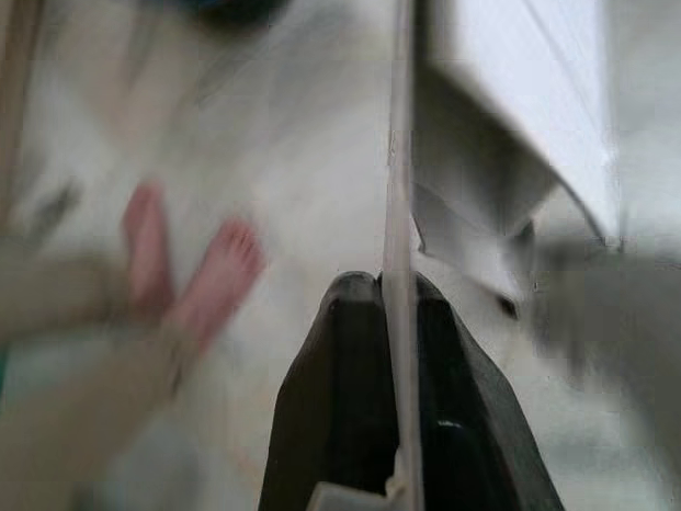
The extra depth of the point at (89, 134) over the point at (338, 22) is 6 inches.
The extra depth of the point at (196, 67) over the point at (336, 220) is 4 inches.
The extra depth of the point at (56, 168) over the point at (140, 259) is 5 inches.
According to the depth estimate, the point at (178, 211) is 31 inches from the camera.
